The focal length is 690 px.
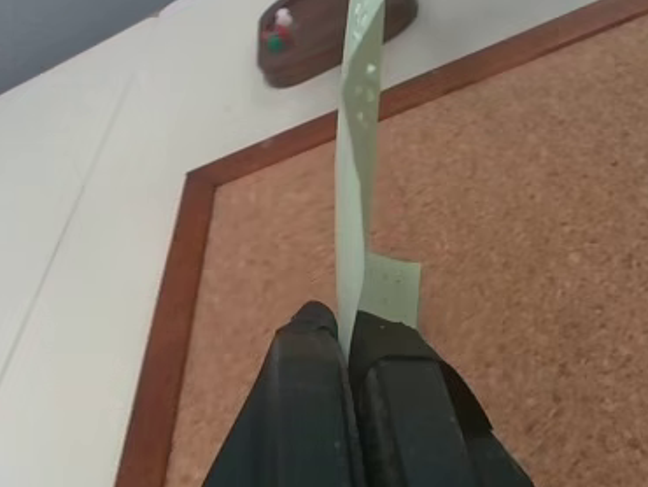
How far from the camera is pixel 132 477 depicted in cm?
20.1

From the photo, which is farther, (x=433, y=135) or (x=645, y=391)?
(x=433, y=135)

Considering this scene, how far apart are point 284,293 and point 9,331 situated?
0.542 feet

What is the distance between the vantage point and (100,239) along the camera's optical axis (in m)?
0.342

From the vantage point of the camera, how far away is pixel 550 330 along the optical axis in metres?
0.176

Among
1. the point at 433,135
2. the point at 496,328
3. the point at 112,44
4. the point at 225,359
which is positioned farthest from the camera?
the point at 112,44

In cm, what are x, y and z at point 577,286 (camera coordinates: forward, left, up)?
(18.2, -6.5, -1.1)

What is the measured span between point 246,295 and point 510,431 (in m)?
0.109

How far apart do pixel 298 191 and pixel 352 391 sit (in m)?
0.200

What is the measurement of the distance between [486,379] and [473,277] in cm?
3.5

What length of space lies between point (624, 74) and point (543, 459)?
13.9 cm

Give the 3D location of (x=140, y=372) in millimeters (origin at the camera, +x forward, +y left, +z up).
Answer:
(234, 63, -45)

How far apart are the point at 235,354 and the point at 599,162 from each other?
0.414 feet

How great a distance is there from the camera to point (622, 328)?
0.551 feet

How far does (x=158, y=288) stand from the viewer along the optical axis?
0.948 ft

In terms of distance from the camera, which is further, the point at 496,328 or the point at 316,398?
the point at 496,328

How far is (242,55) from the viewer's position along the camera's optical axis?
426 mm

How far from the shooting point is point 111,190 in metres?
0.377

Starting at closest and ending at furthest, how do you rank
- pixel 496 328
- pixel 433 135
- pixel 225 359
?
pixel 496 328, pixel 225 359, pixel 433 135

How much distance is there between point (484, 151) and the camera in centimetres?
23.7

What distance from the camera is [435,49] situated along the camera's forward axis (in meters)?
0.314

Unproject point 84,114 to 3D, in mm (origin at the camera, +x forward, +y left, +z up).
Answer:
(481, 169, 91)

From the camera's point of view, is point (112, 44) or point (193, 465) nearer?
point (193, 465)
